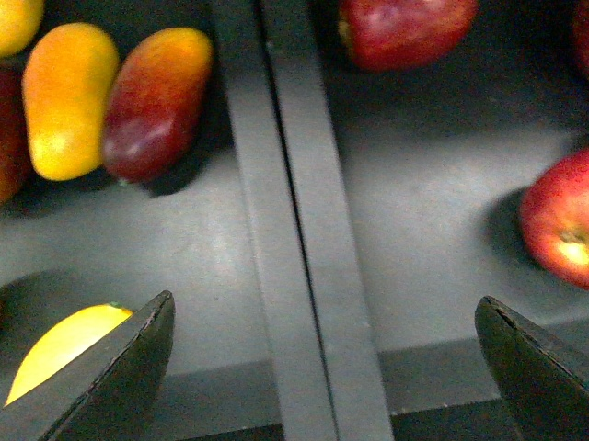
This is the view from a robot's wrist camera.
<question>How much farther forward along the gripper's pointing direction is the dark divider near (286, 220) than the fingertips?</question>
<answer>About 9.6 centimeters along the axis.</answer>
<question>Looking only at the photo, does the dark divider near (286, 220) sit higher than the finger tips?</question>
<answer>Yes.</answer>
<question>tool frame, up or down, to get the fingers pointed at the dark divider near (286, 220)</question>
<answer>You'd move down.</answer>
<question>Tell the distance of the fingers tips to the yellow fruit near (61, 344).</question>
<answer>The gap is 19.5 centimeters.</answer>
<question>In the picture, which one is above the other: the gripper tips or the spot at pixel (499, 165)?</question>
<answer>In the picture, the spot at pixel (499, 165) is above the gripper tips.</answer>
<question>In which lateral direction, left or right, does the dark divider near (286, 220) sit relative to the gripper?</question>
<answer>Left for the dark divider near (286, 220).</answer>
